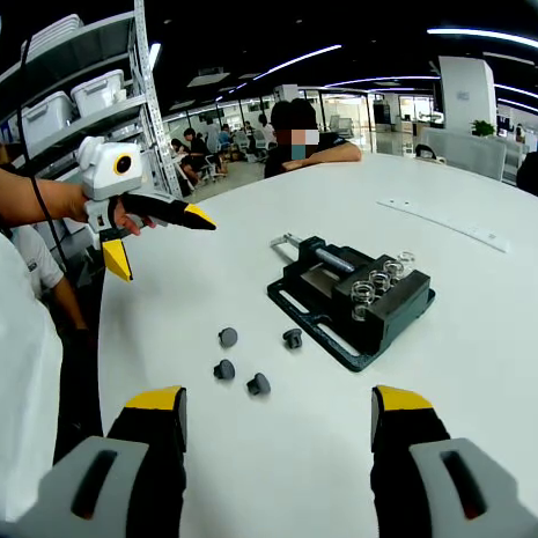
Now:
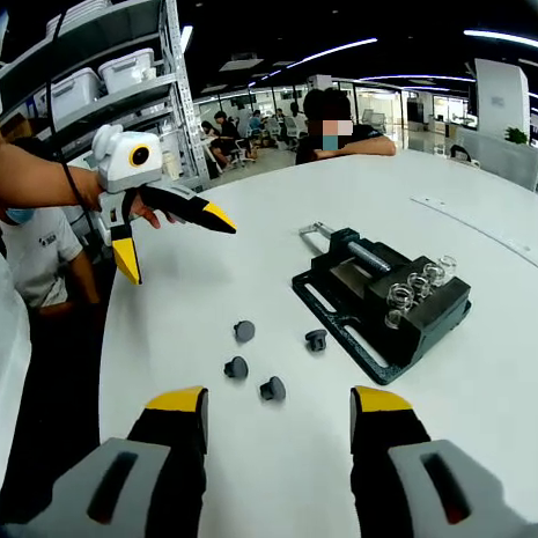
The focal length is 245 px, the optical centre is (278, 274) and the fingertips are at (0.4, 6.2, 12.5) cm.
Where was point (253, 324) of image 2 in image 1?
[236, 330]
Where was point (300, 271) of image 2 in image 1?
[274, 279]
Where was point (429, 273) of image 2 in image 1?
[389, 269]
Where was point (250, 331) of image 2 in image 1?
[233, 336]
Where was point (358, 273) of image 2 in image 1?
[327, 277]
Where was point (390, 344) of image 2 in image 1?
[359, 335]
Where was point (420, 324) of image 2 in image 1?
[383, 314]
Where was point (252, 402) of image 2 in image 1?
[241, 398]
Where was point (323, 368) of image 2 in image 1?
[301, 362]
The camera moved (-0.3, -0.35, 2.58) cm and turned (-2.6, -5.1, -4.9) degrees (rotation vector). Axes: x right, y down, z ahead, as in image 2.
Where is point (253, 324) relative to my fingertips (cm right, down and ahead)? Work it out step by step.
In image 1: (236, 330)
Lens distortion: small
Corrected for the turn = (236, 330) rotated by (2.6, 5.1, 4.9) degrees = (254, 315)
Parallax in y = 315 − 324 = -9 px, too small to triangulate
Depth by eye ≈ 22.1 cm
Right of the camera = (x − centre x) × depth / focal length = (253 − 278) × 22.1 / 245 = -2.3 cm
Down from the camera = (y − centre y) × depth / focal length = (324 − 274) × 22.1 / 245 = 4.5 cm
Offset = (right, down, depth) − fingertips = (-2.3, 4.5, 22.1) − (0.4, 6.2, 12.5) = (-2.7, -1.7, 9.6) cm
Would the fingertips close on that exact spot? no
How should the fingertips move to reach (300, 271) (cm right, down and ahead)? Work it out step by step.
In image 1: (274, 279)
Lens distortion: small
Corrected for the turn = (274, 279) rotated by (2.6, 5.1, 4.9) degrees = (296, 268)
Parallax in x = 296 − 300 = -4 px, too small to triangulate
Depth by eye ≈ 28.8 cm
Right of the camera = (x − centre x) × depth / focal length = (300 − 278) × 28.8 / 245 = 2.6 cm
Down from the camera = (y − centre y) × depth / focal length = (271 − 274) × 28.8 / 245 = -0.4 cm
Offset = (right, down, depth) − fingertips = (2.6, -0.4, 28.8) − (0.4, 6.2, 12.5) = (2.2, -6.6, 16.3) cm
Would the fingertips close on that exact spot? no
